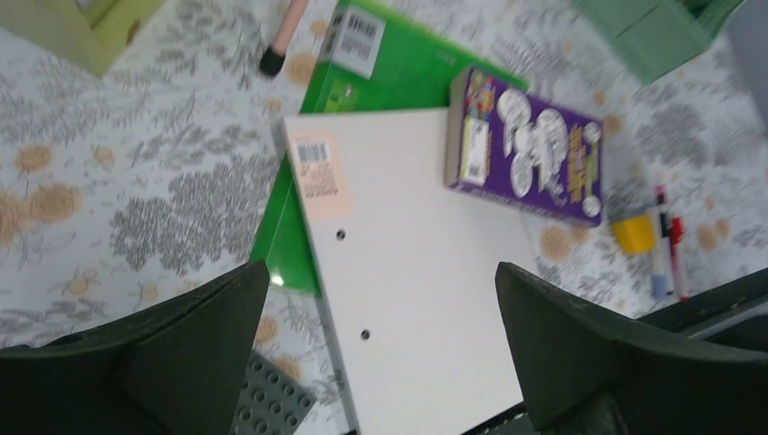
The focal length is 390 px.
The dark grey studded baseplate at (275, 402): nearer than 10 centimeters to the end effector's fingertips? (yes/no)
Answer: no
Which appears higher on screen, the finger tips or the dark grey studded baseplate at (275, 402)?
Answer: the finger tips
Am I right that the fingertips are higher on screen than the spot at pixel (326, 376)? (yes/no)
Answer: yes
